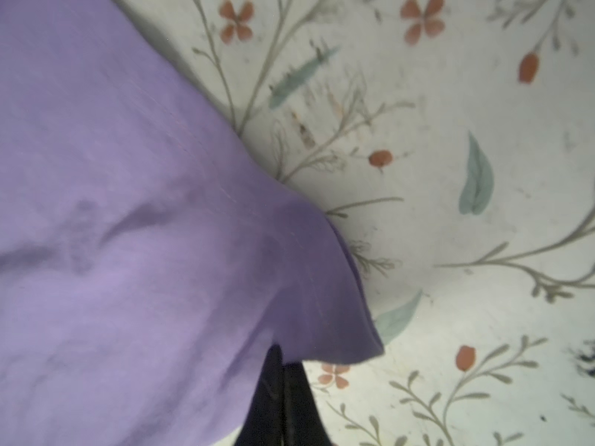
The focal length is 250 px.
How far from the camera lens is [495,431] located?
4.48 inches

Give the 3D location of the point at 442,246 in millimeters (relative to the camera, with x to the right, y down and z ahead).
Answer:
(54, 8, 98)

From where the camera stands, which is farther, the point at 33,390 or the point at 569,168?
the point at 33,390

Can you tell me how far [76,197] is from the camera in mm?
99

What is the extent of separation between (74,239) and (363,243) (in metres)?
0.121

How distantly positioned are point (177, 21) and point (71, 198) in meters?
0.078

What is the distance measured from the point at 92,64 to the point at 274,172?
79mm

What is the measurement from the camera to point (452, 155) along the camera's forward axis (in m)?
0.090

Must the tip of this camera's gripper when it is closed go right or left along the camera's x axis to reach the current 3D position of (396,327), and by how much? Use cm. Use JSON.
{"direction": "right", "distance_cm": 4.7}

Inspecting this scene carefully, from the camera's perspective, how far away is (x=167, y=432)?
0.404 ft

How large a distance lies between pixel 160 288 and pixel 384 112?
0.364 ft

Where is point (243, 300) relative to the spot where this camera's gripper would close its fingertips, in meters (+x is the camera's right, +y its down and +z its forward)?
(-0.018, -0.017, 0.014)

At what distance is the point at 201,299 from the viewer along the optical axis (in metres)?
0.108

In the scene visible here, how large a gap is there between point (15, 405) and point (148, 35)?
19.0 centimetres

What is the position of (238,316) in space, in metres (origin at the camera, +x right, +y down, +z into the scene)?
(-0.026, 0.039, 0.111)

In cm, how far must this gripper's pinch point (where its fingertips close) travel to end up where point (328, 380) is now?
3.6

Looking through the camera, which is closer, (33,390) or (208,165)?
(208,165)

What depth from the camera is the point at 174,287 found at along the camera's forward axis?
0.349 feet

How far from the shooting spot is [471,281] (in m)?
0.099

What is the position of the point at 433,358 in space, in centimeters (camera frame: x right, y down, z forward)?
(5.6, 5.3, 10.9)

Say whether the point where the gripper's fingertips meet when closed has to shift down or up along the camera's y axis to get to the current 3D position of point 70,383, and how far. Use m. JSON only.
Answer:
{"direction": "down", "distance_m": 0.027}

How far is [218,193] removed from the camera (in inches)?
3.91

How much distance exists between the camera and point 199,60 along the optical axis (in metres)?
0.090

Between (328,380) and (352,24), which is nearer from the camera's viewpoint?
(352,24)

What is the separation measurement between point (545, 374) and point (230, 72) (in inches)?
6.46
